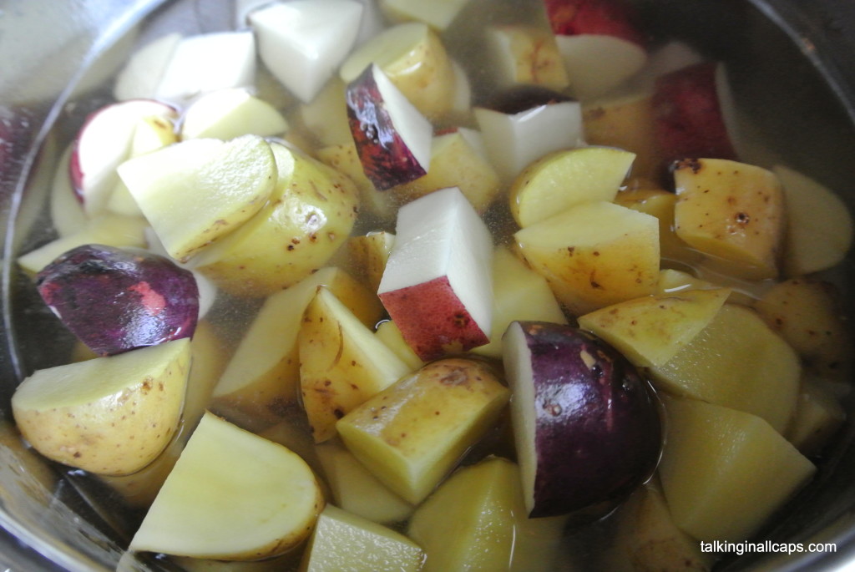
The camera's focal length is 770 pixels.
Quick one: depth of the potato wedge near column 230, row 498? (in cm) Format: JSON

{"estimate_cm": 18.3}

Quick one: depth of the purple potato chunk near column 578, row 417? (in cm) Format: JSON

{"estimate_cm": 17.2}

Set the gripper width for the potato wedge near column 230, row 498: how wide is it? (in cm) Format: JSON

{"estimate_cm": 3.5}

